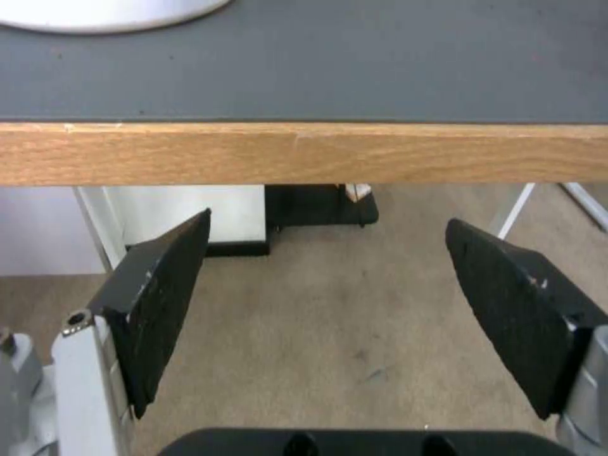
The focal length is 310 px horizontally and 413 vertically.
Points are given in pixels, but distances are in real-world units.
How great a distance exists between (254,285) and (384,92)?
914 mm

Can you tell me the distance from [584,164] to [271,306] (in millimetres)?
888

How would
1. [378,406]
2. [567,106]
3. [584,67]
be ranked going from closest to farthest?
1. [567,106]
2. [584,67]
3. [378,406]

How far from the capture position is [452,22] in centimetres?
23.8

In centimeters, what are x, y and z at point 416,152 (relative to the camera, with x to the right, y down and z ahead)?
(5.4, -2.8, 14.5)

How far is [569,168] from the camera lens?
15.8cm

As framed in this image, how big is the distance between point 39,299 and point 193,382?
22.00 inches

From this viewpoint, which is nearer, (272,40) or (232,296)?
(272,40)

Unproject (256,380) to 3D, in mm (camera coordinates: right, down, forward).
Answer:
(-122, 306, 844)

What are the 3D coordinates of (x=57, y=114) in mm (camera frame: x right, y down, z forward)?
(-102, -36, 128)

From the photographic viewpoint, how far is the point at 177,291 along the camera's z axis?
105mm

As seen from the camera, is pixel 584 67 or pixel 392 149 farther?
pixel 584 67

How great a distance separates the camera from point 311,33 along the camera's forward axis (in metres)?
0.20

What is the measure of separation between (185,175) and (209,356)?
0.82 m

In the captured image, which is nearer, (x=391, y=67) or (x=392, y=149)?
(x=392, y=149)

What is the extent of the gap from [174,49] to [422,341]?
0.94m

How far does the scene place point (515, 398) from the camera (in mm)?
845

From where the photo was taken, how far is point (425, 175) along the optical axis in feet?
0.50

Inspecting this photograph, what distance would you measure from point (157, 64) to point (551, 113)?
0.20 m

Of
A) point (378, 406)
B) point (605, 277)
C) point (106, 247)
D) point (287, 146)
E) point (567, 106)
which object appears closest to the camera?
point (287, 146)

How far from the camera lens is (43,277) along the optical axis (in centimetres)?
101.0

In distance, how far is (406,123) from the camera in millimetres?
143

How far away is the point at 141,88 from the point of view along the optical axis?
14.5 centimetres
